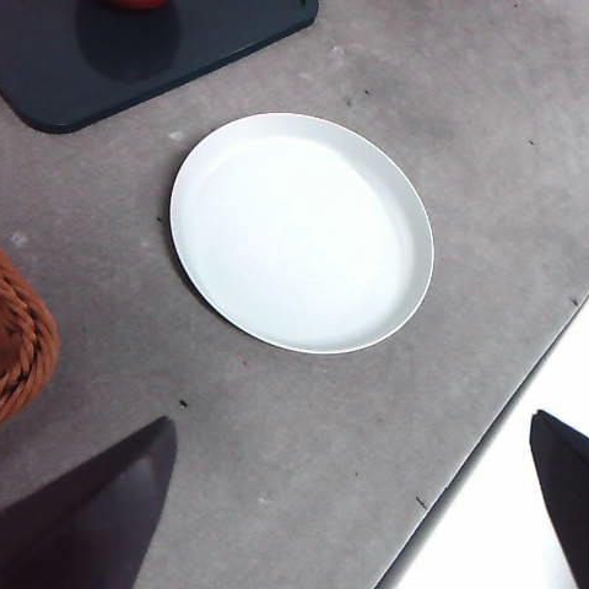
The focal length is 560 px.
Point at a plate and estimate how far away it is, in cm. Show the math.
Pixel: (300, 231)
Endpoints: (178, 171), (425, 295)
Span in the image = √((425 - 178)² + (295 - 171)²) = 276 px
Actual span ≈ 18.9 cm
Depth = focal length · actual span / span in the image = 560 · 18.9 / 276 = 38.3 cm
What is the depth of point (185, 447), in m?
0.317
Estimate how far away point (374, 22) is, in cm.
51.6
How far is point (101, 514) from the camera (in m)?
0.092
